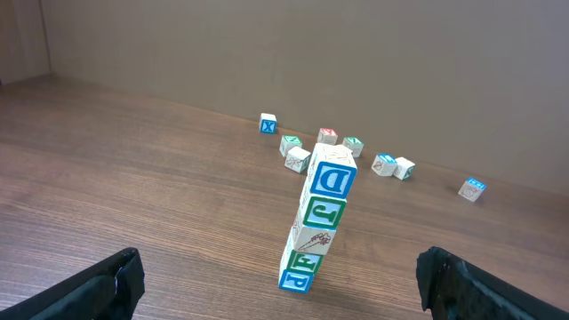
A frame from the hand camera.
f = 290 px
To fit around the tower at x=317, y=219, the fingers should spread 3.5 centimeters.
The range from the camera to the tower at x=317, y=219 is 23.1 centimeters.
